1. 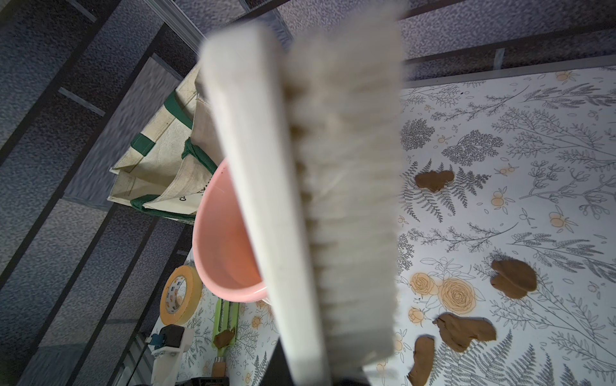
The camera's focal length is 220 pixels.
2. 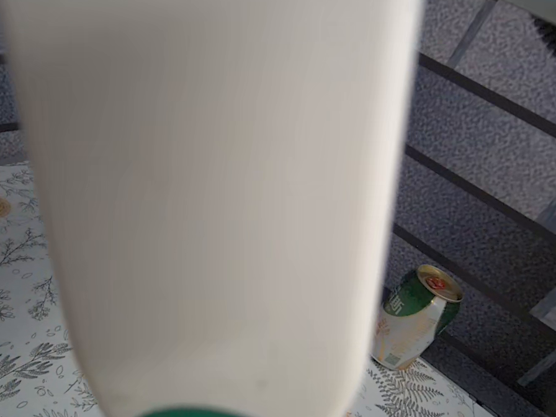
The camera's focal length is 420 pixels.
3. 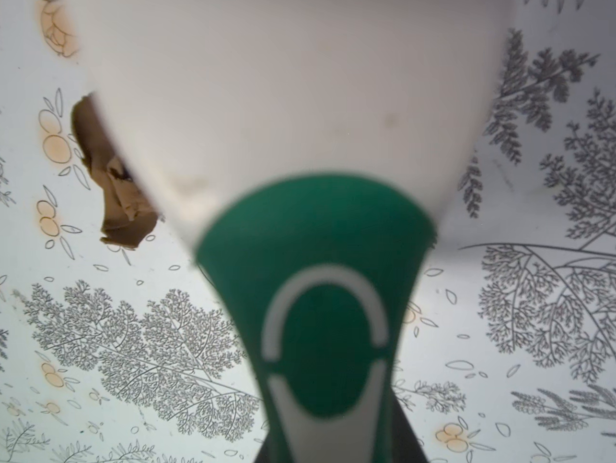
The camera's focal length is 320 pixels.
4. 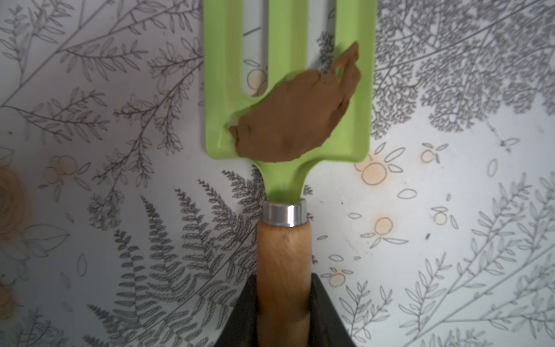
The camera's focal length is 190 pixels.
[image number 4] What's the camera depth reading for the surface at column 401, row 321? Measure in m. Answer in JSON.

{"value_m": 0.099}

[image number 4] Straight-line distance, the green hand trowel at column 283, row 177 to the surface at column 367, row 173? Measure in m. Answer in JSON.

{"value_m": 0.040}

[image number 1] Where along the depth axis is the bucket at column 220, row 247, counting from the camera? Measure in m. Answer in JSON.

{"value_m": 0.311}

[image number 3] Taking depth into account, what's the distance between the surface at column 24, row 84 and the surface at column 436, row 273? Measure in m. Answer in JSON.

{"value_m": 0.175}

